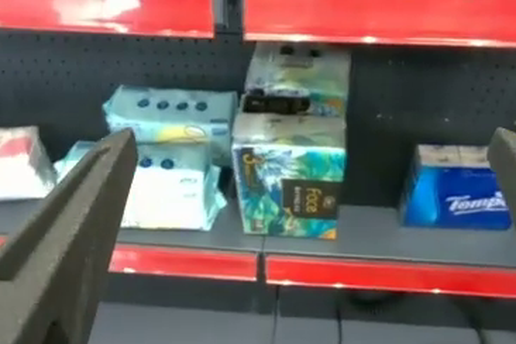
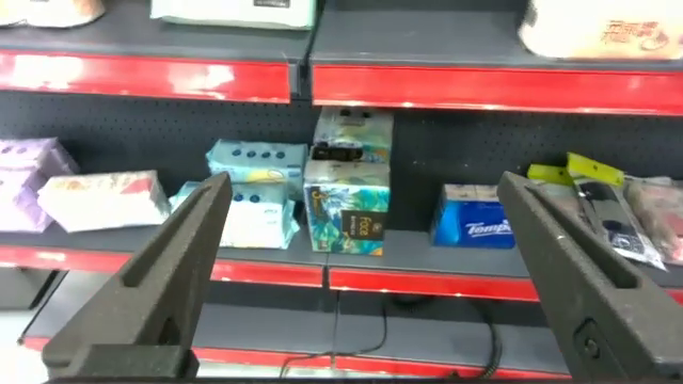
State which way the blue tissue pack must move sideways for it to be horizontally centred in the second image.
left
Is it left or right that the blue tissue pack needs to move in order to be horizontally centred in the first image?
left
